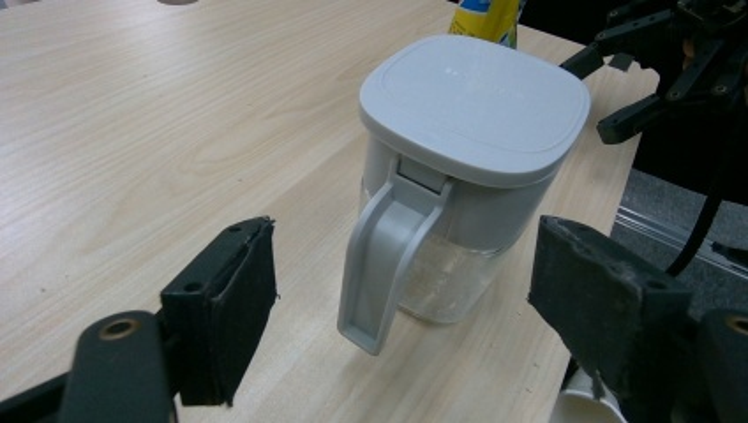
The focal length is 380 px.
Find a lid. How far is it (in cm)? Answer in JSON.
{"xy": [478, 110], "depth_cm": 13.5}
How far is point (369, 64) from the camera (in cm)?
38.2
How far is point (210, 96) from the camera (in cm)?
31.5
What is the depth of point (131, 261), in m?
0.204
